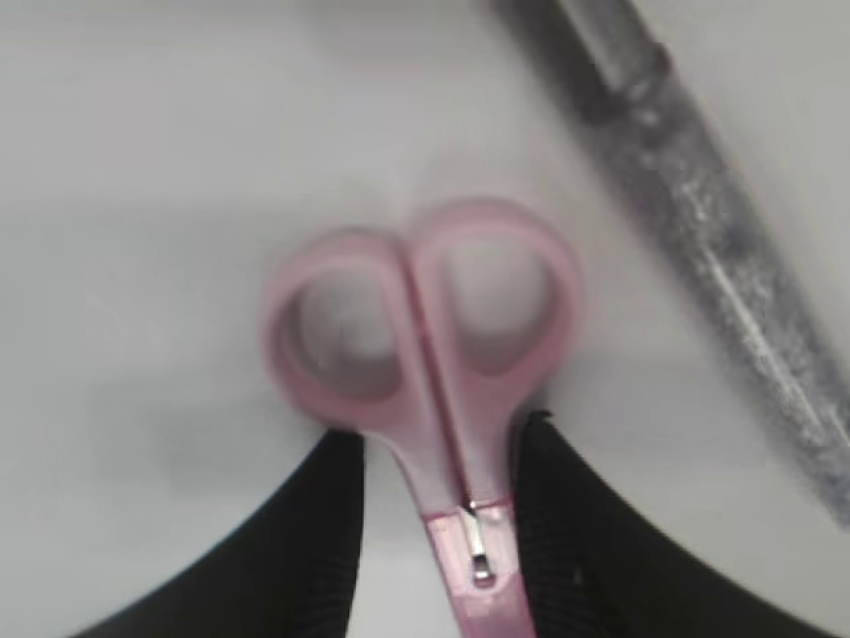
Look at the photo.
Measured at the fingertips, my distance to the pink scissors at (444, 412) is 1.1 cm.
